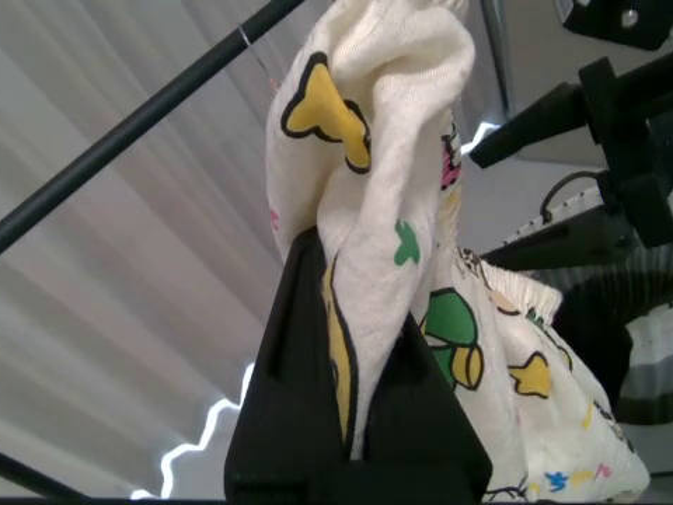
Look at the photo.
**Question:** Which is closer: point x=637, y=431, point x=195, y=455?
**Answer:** point x=637, y=431

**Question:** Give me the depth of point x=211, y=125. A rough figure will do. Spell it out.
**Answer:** one hundred three centimetres

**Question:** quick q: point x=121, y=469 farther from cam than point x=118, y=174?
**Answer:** yes

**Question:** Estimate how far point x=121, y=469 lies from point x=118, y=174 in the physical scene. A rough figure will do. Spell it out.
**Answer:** eighty-one centimetres

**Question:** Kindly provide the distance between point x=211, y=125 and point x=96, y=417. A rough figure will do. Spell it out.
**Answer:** seventy-eight centimetres

